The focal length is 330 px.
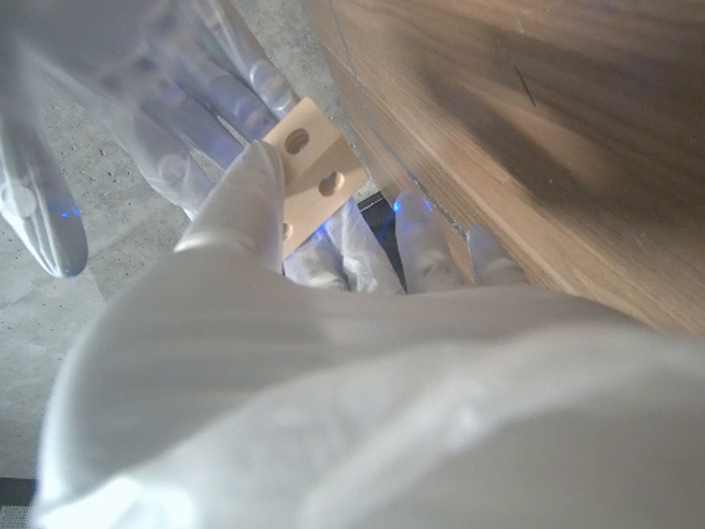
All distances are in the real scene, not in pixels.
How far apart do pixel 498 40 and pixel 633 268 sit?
0.122m

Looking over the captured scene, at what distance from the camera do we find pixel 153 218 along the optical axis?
0.787 metres

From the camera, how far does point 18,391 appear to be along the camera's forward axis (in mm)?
970

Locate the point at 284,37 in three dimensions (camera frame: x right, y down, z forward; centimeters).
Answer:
(-12.8, -39.9, 65.0)

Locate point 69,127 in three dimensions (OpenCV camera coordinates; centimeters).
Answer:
(-50.2, -22.5, 63.3)

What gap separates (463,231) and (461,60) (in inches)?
7.30

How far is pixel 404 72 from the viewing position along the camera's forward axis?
0.997 ft

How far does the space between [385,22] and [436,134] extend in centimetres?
9.8

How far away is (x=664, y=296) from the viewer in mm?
134

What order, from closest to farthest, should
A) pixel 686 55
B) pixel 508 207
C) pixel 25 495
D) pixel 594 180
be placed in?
1. pixel 686 55
2. pixel 594 180
3. pixel 508 207
4. pixel 25 495

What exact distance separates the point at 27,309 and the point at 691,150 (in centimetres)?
113.8

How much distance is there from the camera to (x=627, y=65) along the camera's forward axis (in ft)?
0.350

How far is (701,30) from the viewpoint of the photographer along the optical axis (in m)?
0.083

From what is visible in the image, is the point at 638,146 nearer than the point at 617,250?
Yes

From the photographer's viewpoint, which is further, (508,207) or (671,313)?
(508,207)

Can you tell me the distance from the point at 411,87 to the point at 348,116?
17.80 inches

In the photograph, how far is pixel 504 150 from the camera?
204 millimetres

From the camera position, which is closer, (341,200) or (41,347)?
(341,200)

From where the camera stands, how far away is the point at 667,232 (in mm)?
120

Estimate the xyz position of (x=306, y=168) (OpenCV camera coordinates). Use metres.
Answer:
(-0.018, -0.034, 0.131)

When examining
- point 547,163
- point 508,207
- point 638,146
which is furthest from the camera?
point 508,207

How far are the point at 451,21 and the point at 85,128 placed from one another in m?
0.709

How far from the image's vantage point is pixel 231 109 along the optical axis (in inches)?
7.84
